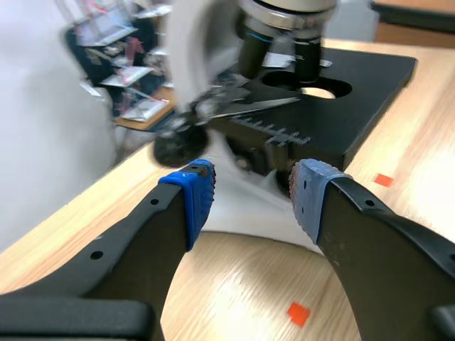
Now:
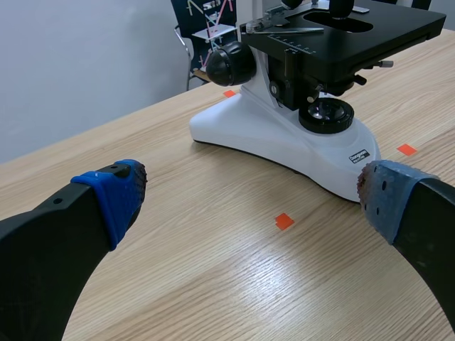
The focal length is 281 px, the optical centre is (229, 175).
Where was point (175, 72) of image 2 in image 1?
[94, 124]
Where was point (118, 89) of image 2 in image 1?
[31, 159]
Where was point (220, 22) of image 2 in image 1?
[132, 66]
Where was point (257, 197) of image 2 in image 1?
[255, 289]
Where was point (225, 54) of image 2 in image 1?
[173, 133]
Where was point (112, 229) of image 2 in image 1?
on the gripper
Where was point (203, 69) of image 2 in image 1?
[125, 116]
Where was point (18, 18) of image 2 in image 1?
out of view
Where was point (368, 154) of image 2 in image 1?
hidden
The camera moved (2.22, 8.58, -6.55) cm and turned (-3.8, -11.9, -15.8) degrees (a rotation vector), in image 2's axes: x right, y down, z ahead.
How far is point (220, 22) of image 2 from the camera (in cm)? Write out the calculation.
In image 1: (132, 66)
Lens distortion: small
With the camera's turn undone = (132, 66) rotated by (3.8, 11.9, 15.8) degrees = (226, 34)
Shift in y = 34 - 22 = 12 px
Pixels from centre = 34 - 175 = -141 px
Depth = (focal length * move down - pixels from centre * move ahead) / shift = (281 * 8.58 - (-141) * (-6.55)) / 12 = (2410.98 - 923.55) / 12 = 1487.43 / 12 = 124.0 cm
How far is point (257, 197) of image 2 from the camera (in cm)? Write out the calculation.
In image 1: (255, 289)
Lens distortion: small
With the camera's turn undone = (255, 289) rotated by (3.8, 11.9, 15.8) degrees = (283, 282)
Shift in y = 282 - 197 = 85 px
Pixels from centre = 282 - 175 = 107 px
Depth = (focal length * move down - pixels from centre * move ahead) / shift = (281 * 8.58 - 107 * (-6.55)) / 85 = (2410.98 - (-700.85)) / 85 = 3111.83 / 85 = 36.6 cm
